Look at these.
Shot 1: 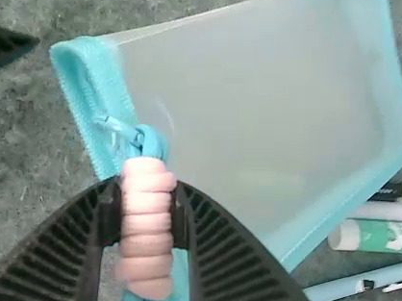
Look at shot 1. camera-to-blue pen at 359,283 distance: 11.6 inches
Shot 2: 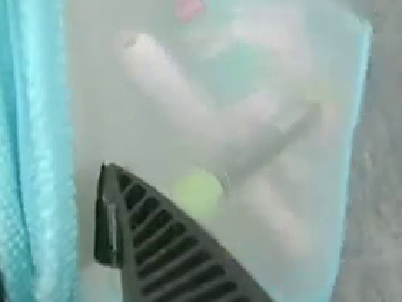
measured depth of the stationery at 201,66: 9.7 inches
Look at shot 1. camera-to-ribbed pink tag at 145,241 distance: 5.0 inches
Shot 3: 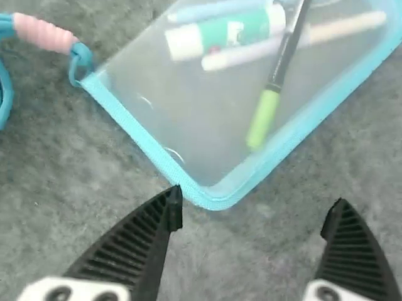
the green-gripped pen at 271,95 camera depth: 8.5 inches
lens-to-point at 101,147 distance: 8.0 inches
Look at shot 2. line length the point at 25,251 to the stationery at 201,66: 5.7 inches
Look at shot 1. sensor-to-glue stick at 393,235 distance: 11.4 inches
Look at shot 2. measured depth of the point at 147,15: 9.2 inches
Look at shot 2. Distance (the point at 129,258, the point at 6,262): 0.8 inches
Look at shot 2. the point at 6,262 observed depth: 4.3 inches
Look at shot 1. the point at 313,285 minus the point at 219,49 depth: 1.8 inches
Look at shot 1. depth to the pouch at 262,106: 10.4 inches
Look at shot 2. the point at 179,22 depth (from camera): 9.5 inches
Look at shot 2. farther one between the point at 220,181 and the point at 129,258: The point at 220,181
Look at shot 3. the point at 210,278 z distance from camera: 8.5 inches
